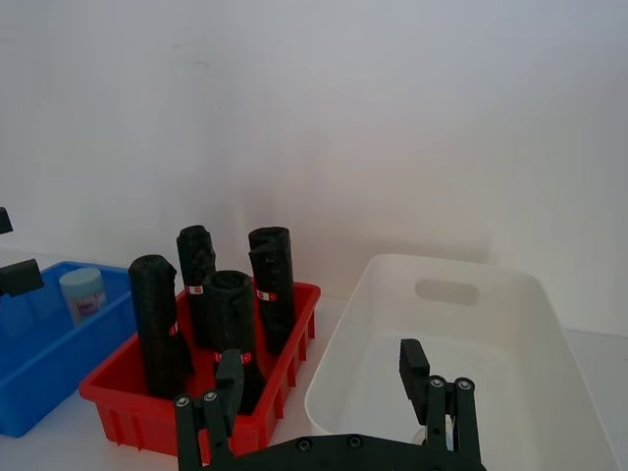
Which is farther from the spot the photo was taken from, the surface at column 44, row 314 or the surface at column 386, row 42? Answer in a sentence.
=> The surface at column 44, row 314 sits farther back.
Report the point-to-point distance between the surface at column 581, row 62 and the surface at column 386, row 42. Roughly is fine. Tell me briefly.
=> Looks like 216mm.
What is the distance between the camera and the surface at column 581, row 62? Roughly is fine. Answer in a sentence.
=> Its depth is about 420mm.
